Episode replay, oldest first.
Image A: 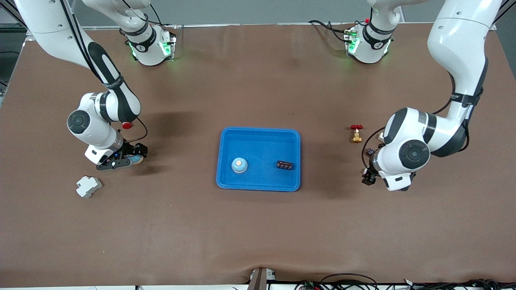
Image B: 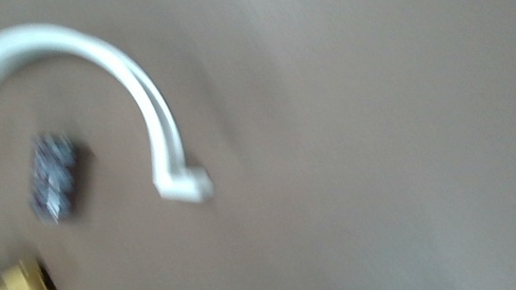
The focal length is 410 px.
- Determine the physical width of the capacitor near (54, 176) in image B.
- 2.5 cm
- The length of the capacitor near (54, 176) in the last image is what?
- 5.2 cm
